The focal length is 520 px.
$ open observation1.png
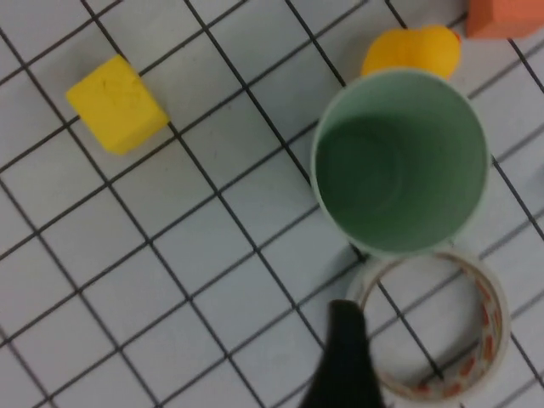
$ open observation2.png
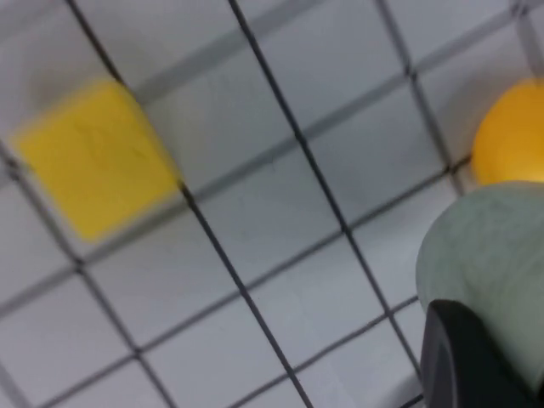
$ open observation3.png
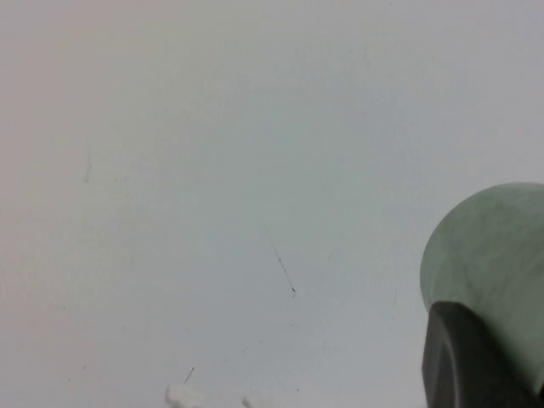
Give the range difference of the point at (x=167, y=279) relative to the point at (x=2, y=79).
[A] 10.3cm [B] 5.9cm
B
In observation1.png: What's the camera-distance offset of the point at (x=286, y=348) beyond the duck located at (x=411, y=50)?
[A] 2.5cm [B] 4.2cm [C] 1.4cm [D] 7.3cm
B
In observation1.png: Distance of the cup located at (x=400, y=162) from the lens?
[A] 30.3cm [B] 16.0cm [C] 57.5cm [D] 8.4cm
A
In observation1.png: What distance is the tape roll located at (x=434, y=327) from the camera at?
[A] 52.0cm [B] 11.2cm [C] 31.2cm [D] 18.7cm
C
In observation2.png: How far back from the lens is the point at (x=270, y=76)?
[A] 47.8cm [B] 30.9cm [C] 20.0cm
C
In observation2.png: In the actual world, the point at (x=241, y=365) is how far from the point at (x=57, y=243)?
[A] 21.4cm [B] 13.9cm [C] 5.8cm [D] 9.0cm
D
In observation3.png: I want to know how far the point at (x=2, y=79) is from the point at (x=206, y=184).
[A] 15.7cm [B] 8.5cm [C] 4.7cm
A
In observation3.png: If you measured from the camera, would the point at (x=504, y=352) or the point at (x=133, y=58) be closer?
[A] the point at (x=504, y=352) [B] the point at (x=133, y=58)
A
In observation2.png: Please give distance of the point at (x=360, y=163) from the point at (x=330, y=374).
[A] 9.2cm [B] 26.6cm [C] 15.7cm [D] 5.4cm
A
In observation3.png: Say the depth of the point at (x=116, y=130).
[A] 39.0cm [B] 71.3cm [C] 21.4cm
A
